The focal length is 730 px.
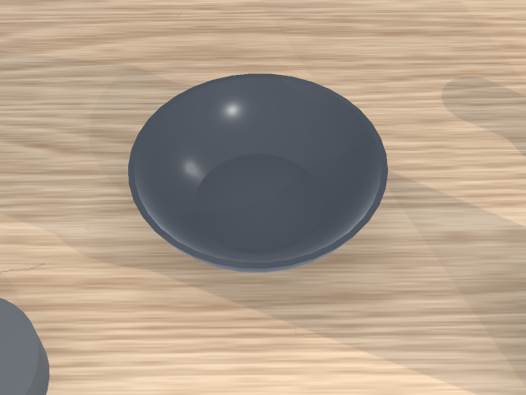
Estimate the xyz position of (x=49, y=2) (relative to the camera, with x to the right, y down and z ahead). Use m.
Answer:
(-0.140, -0.127, 0.480)

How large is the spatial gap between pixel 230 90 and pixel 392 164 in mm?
94

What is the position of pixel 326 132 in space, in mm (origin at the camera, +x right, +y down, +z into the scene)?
(33, -34, 379)

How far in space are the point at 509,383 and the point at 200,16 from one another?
290 mm

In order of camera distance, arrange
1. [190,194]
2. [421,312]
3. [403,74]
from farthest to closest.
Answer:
[403,74] → [190,194] → [421,312]

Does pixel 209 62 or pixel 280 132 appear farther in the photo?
pixel 209 62

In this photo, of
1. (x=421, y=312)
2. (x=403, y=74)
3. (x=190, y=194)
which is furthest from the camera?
(x=403, y=74)

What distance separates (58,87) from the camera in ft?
1.406

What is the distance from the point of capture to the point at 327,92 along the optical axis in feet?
1.227

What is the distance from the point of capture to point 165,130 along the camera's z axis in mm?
369

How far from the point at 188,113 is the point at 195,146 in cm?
1.7

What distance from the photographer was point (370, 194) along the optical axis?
1.122 feet

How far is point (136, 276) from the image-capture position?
1.135ft

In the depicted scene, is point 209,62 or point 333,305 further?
point 209,62

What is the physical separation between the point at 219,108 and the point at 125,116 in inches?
2.43

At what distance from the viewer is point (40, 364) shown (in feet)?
0.989

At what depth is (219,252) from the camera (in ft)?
1.130

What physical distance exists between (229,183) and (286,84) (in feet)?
0.196

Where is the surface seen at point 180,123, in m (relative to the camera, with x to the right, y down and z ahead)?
(-0.042, -0.038, 0.375)

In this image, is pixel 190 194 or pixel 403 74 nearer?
pixel 190 194

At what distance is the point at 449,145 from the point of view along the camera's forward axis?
0.398m

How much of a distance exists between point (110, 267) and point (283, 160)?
0.346 ft

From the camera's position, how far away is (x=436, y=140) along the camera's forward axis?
40.0cm
